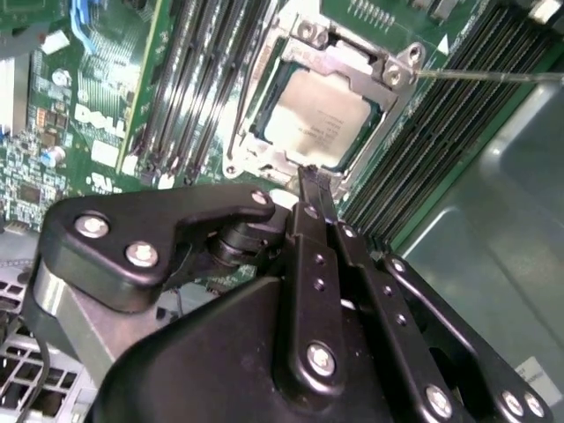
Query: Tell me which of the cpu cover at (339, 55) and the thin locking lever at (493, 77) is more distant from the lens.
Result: cpu cover
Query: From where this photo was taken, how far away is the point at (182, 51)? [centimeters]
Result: 15.9
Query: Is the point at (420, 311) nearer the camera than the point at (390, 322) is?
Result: No
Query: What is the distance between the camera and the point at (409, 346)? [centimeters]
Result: 7.8
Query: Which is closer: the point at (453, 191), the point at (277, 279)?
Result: point at (277, 279)
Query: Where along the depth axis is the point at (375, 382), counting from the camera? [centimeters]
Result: 7.6
